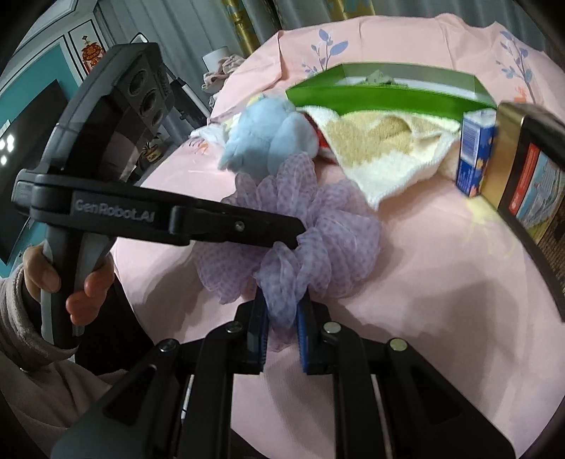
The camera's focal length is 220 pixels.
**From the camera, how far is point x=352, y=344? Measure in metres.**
0.065 m

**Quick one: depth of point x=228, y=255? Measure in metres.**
0.113 m

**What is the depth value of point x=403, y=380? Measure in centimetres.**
4.6 cm

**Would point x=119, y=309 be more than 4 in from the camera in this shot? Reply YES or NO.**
YES

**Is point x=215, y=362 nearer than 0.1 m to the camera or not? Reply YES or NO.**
YES

